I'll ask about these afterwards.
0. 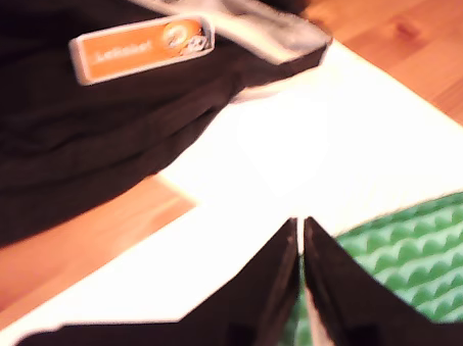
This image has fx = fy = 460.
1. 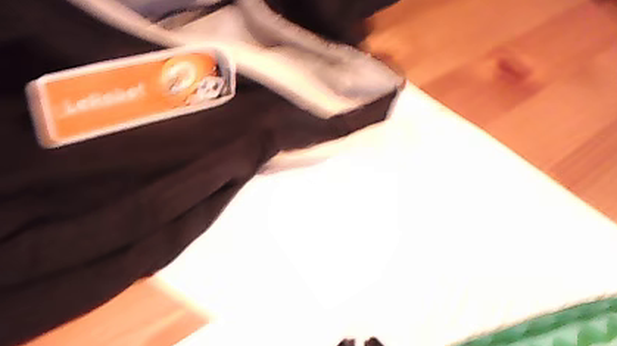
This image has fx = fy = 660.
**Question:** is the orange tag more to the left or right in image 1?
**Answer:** left

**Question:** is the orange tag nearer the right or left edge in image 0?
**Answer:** left

